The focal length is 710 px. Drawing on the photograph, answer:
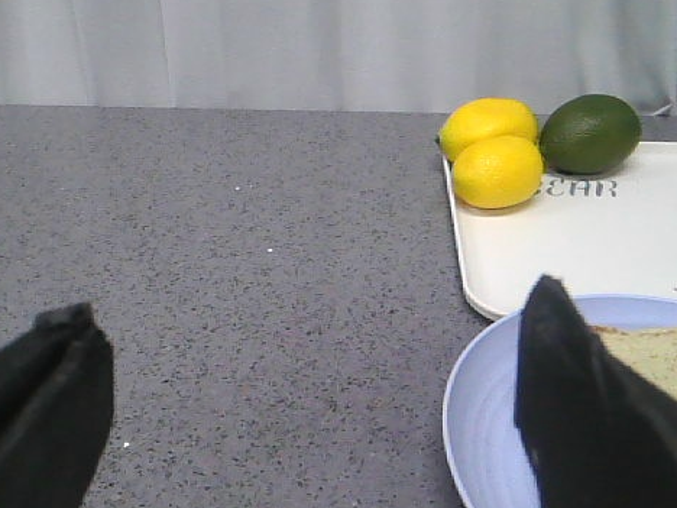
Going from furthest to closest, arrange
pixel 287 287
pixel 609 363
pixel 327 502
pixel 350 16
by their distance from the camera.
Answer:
pixel 350 16, pixel 287 287, pixel 327 502, pixel 609 363

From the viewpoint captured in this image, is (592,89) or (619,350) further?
(592,89)

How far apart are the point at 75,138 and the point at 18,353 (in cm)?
66.6

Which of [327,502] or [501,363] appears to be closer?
[327,502]

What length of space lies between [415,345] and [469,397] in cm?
6.9

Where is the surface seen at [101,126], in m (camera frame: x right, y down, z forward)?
(-0.244, -0.132, 0.725)

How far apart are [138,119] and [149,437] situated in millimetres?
452

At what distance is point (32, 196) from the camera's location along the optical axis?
23.60 inches

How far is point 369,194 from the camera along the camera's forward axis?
0.60 meters

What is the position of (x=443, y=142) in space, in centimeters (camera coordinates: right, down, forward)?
(9.1, -9.7, 61.2)

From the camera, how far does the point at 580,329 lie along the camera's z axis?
9.7cm

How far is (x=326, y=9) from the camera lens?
27.60 inches

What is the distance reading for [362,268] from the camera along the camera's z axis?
50.7 cm

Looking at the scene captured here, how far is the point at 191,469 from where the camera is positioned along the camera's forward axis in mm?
360

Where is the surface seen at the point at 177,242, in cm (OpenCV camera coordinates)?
(-12.2, -0.9, 53.7)

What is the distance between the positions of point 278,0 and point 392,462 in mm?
496

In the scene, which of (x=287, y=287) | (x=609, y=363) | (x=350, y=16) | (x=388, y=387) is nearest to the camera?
(x=609, y=363)

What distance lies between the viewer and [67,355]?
0.09 m

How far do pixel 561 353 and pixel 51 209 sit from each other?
0.55 meters

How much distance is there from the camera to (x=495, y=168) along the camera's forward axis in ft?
1.78

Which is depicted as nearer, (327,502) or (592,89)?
(327,502)

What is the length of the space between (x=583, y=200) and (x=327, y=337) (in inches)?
10.70

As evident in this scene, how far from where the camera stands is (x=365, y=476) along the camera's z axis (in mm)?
356
